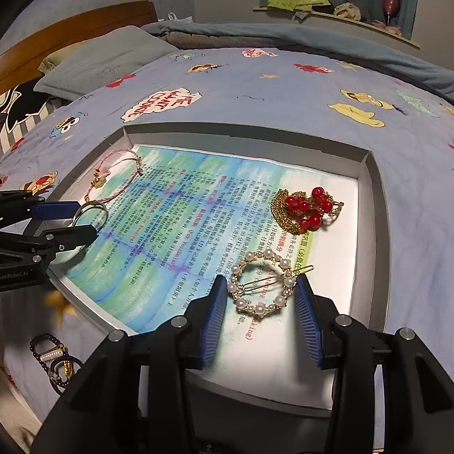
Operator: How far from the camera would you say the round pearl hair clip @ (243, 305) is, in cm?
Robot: 11.4 centimeters
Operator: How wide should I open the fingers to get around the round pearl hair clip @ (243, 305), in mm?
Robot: 38 millimeters
